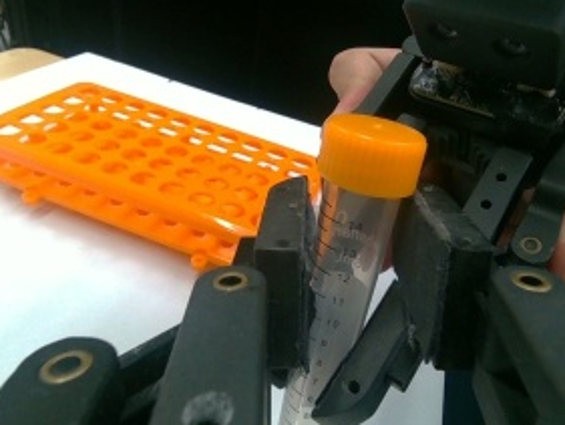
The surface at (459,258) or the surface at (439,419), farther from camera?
the surface at (439,419)
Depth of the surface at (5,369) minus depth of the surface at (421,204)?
149 millimeters
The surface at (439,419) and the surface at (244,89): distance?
1055 millimeters
